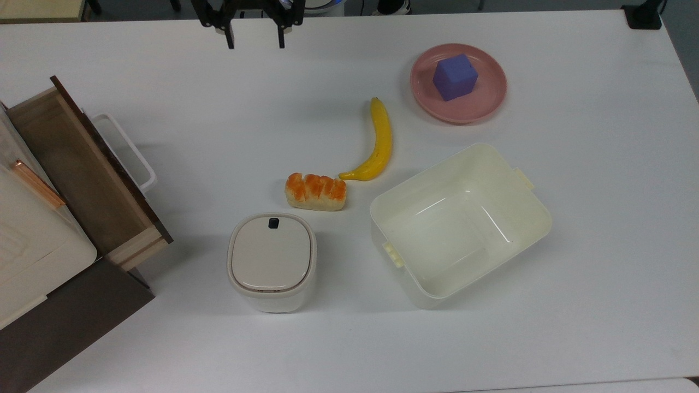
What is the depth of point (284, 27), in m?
0.635
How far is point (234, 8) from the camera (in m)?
0.594
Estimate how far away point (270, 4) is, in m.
0.594
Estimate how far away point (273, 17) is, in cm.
61.3
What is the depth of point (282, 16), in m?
0.620
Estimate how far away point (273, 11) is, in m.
0.603
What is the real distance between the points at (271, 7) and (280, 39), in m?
0.061
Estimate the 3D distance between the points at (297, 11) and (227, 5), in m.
0.085
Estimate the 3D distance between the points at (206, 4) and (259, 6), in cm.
6.5
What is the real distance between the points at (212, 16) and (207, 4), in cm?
1.5
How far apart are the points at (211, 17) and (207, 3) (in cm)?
1.8
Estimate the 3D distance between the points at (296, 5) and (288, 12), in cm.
3.0
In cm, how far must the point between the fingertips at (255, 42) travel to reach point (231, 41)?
3.4
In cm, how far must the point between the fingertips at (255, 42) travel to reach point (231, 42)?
3.4
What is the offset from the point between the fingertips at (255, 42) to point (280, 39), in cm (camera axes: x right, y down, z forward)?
3.6, 0.1, -1.8
